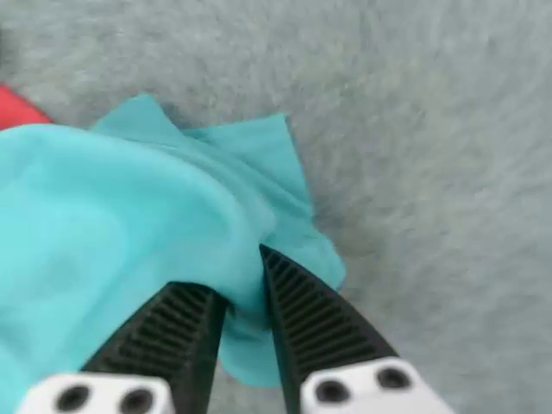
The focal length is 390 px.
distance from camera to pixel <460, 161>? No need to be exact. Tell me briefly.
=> Measured from the camera, pixel <460, 161> is 234 mm away.
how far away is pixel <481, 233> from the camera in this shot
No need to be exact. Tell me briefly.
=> Pixel <481, 233> sits 232 mm from the camera.
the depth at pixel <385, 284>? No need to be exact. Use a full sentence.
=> Seen from the camera, pixel <385, 284> lies at a depth of 222 mm.
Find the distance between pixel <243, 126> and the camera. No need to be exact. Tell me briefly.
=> Pixel <243, 126> has a depth from the camera of 207 mm.
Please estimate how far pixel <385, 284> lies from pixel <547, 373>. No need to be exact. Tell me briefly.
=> Going straight from pixel <385, 284> to pixel <547, 373> covers 113 mm.
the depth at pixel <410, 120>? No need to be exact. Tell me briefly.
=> Pixel <410, 120> lies at roughly 232 mm from the camera.
